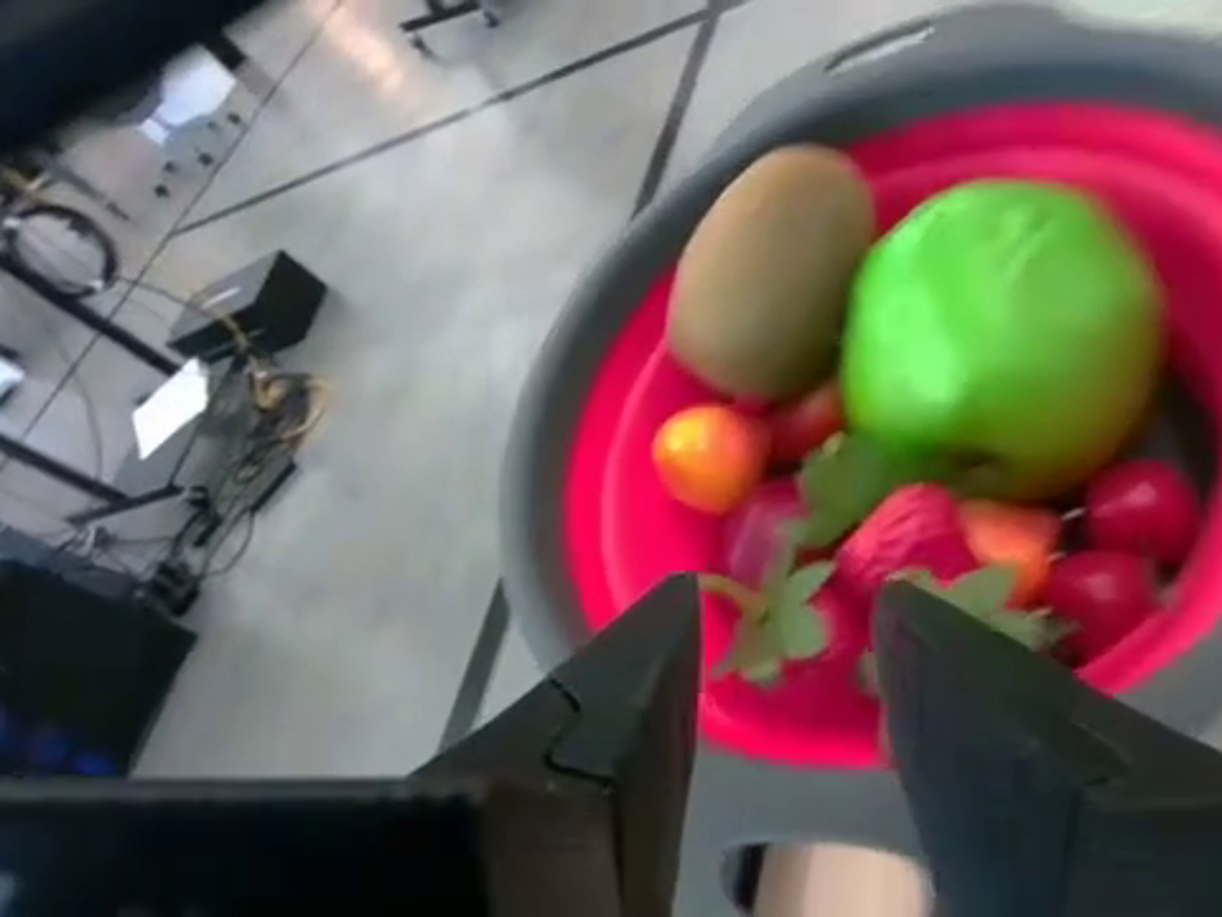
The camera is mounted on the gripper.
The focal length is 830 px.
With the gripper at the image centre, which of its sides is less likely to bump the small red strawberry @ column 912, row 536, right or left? left
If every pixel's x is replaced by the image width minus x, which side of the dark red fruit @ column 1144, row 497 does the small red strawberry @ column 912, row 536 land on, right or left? right
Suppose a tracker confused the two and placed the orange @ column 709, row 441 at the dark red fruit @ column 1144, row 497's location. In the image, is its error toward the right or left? right
